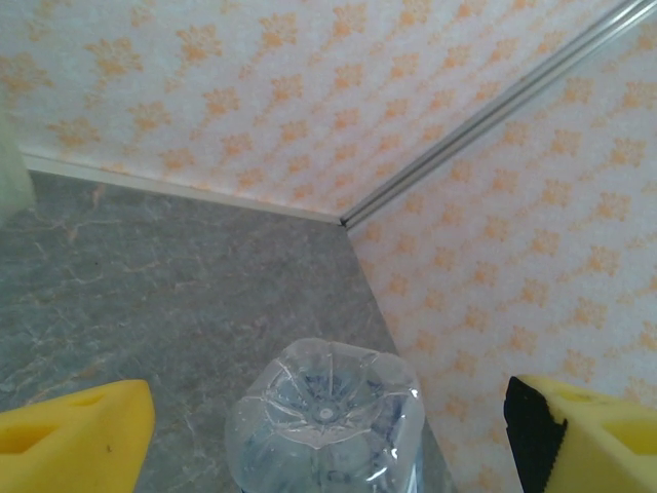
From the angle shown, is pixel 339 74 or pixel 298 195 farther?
pixel 298 195

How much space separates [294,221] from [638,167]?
23.89 inches

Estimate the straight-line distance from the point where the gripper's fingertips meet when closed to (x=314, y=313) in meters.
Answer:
0.627

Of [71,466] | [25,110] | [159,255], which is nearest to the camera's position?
[71,466]

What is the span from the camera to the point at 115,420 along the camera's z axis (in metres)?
0.080

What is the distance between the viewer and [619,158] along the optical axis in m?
0.679

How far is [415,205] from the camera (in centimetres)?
91.4

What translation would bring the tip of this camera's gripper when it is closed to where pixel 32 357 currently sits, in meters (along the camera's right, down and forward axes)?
(-0.280, 0.071, 0.290)

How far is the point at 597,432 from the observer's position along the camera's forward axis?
0.210 ft

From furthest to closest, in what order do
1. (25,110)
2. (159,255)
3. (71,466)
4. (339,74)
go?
(339,74)
(159,255)
(25,110)
(71,466)

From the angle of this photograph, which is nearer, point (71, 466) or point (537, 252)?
point (71, 466)

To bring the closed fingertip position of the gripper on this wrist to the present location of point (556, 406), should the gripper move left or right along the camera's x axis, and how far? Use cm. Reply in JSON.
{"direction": "right", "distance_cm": 4.1}

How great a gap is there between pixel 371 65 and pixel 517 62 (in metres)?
0.304

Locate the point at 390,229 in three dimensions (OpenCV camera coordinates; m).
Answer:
(0.158, -0.042, 0.952)

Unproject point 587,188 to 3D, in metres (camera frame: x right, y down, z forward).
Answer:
(0.466, -0.104, 0.706)

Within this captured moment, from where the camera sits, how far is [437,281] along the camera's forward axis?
2.854ft

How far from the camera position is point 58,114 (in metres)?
0.475

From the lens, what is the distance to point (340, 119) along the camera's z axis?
0.680 metres

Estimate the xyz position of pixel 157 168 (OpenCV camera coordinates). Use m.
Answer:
(-0.255, -0.121, 0.619)

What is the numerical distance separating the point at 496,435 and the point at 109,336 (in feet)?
2.330

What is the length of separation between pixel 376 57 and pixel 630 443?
599 mm

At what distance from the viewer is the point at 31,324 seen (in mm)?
397

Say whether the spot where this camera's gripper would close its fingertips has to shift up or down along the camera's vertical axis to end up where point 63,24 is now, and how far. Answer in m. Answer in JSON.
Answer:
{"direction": "up", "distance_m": 0.254}

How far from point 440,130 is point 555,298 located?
1.273 feet

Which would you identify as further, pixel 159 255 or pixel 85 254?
pixel 159 255

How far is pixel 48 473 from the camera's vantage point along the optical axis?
0.206 ft

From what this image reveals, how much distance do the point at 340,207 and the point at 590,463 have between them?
2.998ft
